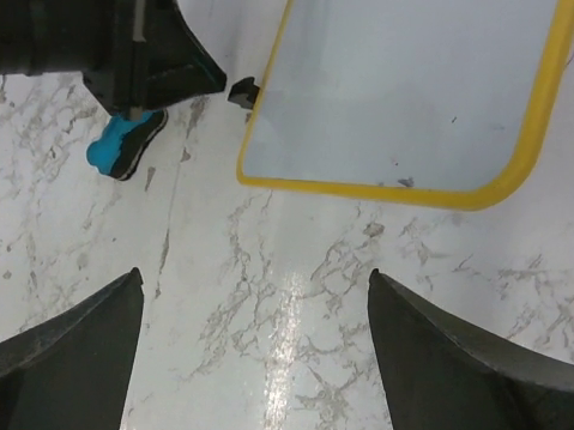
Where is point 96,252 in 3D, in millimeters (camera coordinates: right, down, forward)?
(-161, 31, 385)

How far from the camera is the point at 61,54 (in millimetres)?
237

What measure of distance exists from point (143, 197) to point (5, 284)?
0.170 metres

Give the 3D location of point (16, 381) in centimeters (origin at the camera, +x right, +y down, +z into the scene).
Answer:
(-4.2, 2.6, 7.0)

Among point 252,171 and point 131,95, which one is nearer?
point 131,95

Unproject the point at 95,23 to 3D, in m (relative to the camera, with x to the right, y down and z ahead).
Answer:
(-0.100, -0.100, 0.238)

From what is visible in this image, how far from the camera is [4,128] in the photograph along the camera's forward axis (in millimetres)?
458

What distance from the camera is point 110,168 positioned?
36.6 cm

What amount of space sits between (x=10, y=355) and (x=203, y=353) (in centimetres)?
26.3

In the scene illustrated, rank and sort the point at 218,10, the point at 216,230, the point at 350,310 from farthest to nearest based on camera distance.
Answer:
the point at 218,10 → the point at 216,230 → the point at 350,310

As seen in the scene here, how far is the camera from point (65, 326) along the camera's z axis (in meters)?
0.097

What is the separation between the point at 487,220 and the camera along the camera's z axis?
0.926 feet

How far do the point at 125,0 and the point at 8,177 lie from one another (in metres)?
0.292

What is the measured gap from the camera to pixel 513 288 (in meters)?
0.271

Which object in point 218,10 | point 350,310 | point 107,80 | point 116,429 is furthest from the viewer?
point 218,10

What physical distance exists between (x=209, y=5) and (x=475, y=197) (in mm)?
310

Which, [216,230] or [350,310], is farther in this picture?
[216,230]

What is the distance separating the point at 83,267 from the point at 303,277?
198 millimetres

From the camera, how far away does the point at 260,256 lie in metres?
0.331

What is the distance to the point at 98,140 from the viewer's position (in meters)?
0.374

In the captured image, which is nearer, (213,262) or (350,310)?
(350,310)

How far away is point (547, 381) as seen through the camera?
66 mm

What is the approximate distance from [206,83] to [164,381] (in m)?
0.220
